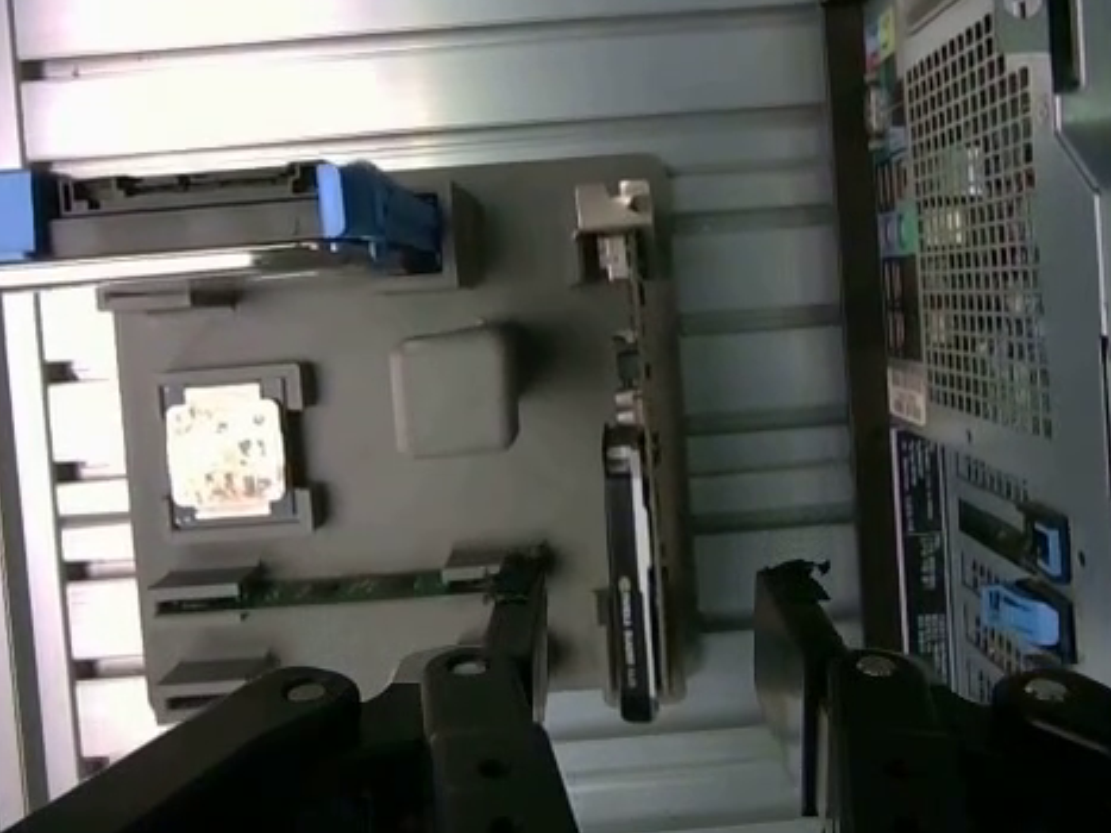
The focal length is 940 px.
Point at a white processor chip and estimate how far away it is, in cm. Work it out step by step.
Position in the image: (227, 455)
Edges: (221, 387), (230, 518)
Size in the image = √((230 − 221)² + (518 − 387)²) = 131 px
Actual size ≈ 4.9 cm
Depth = focal length × actual size ÷ size in the image = 940 × 4.9 ÷ 131 = 35.2 cm
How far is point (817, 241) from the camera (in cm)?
36.9
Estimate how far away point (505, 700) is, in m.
0.097
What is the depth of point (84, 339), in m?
0.368
